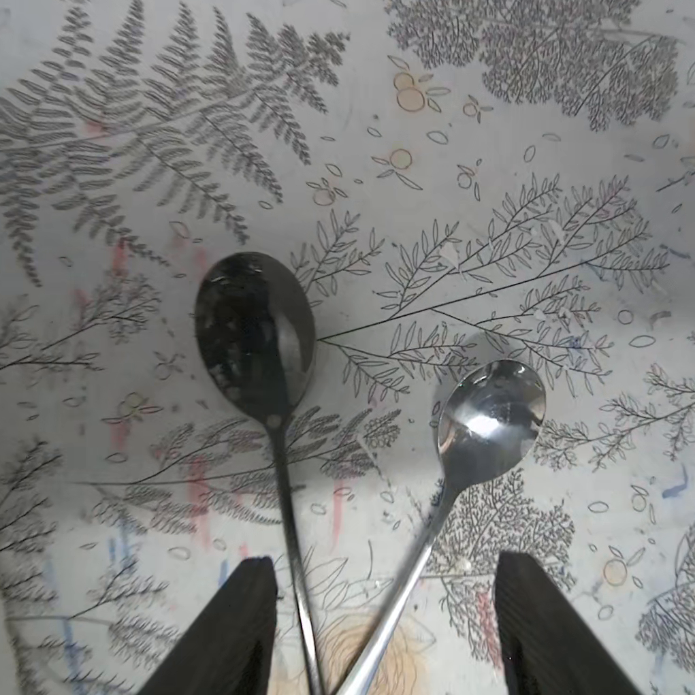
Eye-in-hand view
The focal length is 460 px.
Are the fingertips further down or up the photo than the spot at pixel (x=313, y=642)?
up
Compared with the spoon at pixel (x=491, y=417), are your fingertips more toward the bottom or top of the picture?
bottom
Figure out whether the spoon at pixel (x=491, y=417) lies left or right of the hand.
right
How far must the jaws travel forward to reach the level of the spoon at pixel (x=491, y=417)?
71 millimetres
